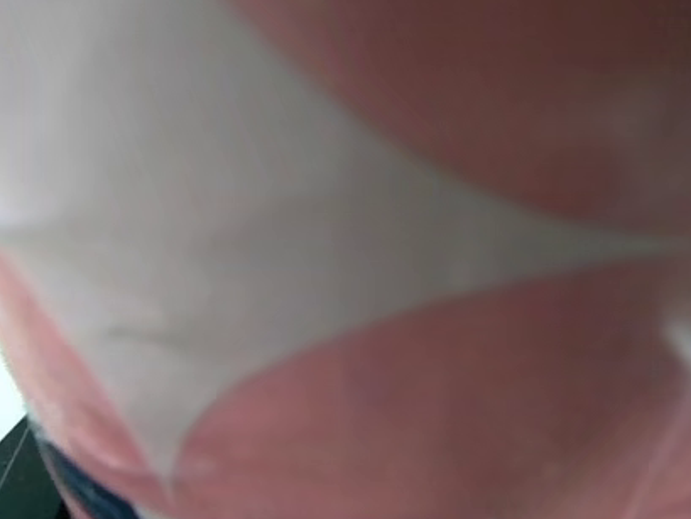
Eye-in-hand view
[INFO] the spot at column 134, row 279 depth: 62mm.
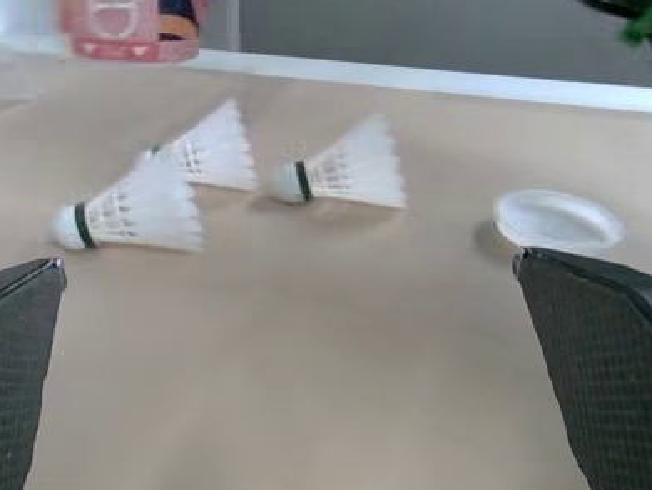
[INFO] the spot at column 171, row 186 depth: 382mm.
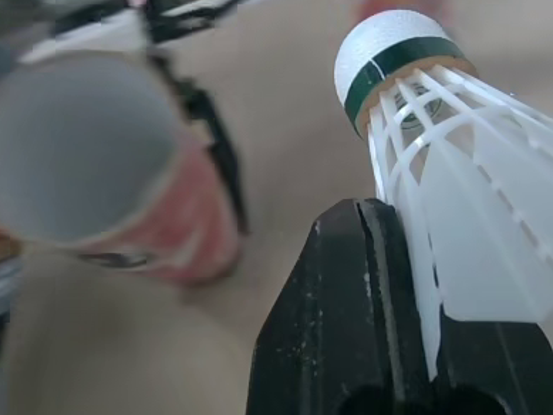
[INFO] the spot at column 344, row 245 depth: 71mm.
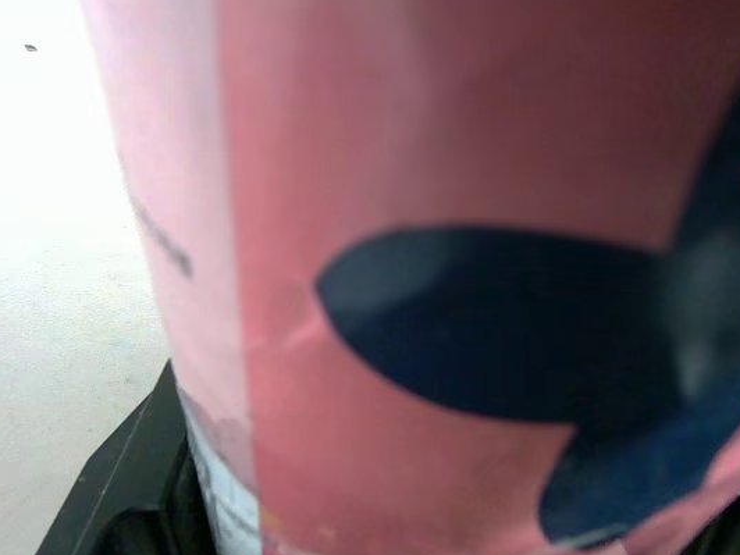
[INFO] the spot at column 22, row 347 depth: 114mm.
